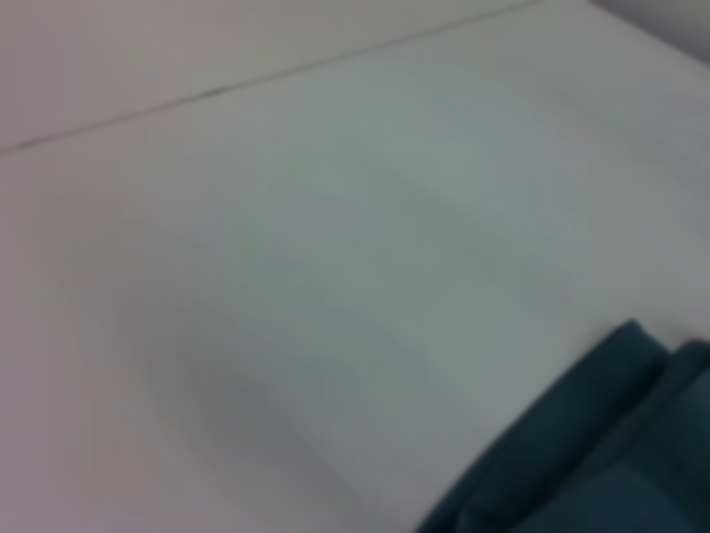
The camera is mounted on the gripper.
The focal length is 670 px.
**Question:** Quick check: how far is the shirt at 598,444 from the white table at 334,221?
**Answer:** 16.0 cm.

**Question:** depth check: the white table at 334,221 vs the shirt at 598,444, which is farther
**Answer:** The white table.

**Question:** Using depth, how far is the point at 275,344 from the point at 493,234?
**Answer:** 15.1 cm.

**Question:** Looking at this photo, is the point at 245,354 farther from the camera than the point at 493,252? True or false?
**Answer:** False.

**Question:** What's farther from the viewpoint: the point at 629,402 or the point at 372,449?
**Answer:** The point at 629,402.

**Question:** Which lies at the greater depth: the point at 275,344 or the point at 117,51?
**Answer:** The point at 117,51.

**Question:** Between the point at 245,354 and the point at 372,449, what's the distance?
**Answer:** 6.2 cm.

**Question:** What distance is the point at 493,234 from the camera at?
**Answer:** 36.9 cm.

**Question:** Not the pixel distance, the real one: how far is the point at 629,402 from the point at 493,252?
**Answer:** 10.3 cm.

